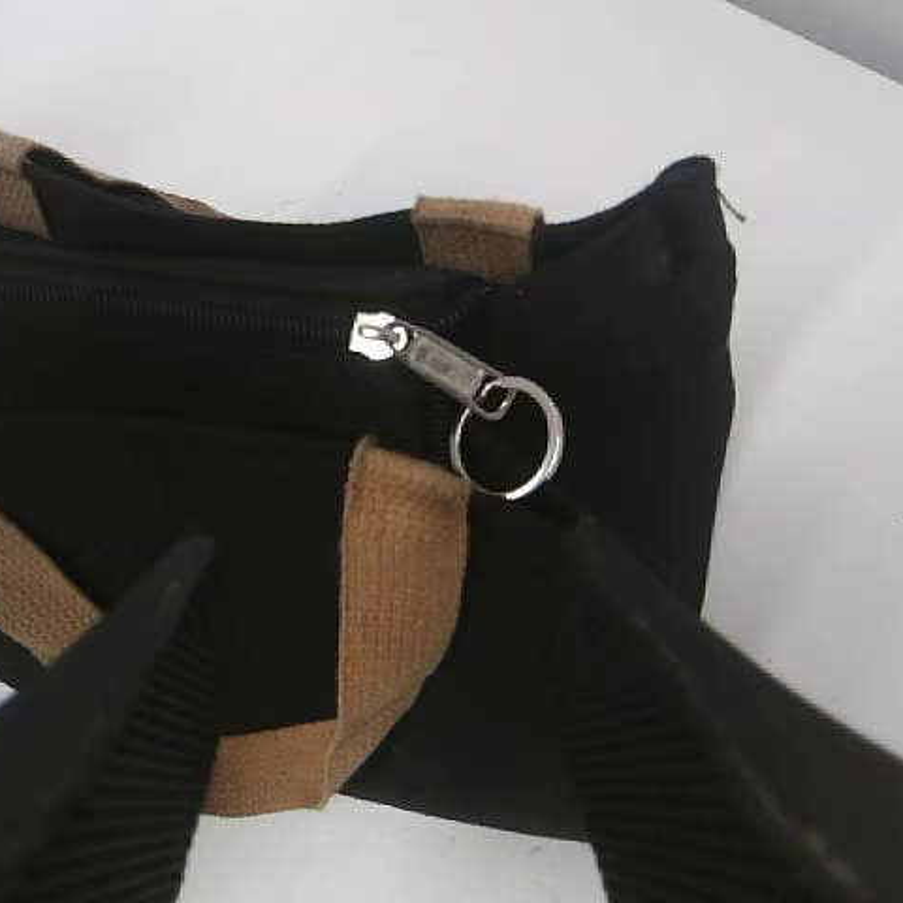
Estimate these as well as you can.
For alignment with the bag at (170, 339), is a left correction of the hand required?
Yes.

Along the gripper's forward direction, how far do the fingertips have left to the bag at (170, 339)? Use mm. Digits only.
62

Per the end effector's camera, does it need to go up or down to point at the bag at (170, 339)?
up

